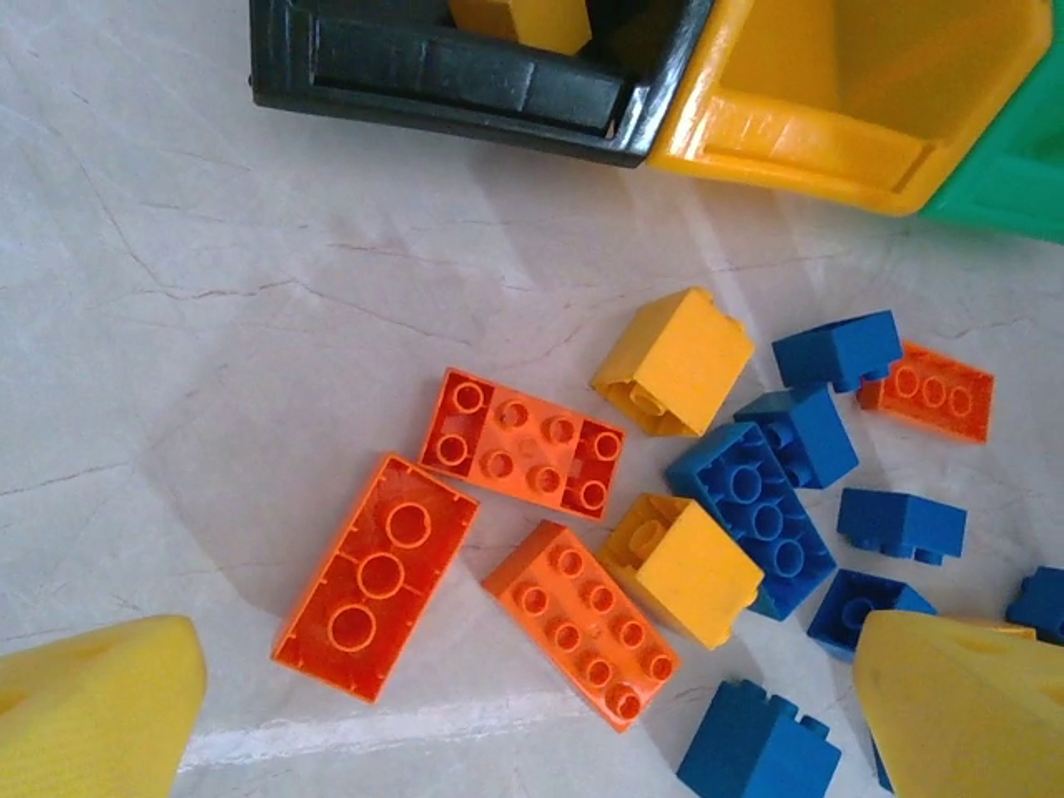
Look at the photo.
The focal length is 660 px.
Question: To line the blue brick at pixel (x=729, y=472) up vertically with the orange brick at pixel (x=552, y=586) in the picture, must the blue brick at pixel (x=729, y=472) slide to the left?
Answer: Yes.

Question: Trading the positions of the orange brick at pixel (x=552, y=586) and the blue brick at pixel (x=729, y=472), which of them, the orange brick at pixel (x=552, y=586) or the blue brick at pixel (x=729, y=472), moves to the left?
Answer: The blue brick.

